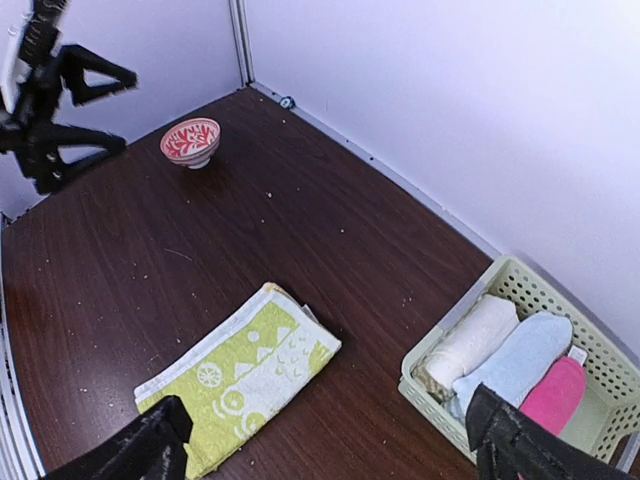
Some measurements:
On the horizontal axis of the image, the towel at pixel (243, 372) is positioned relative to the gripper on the left.
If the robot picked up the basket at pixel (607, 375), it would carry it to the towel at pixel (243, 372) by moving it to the left in the frame.
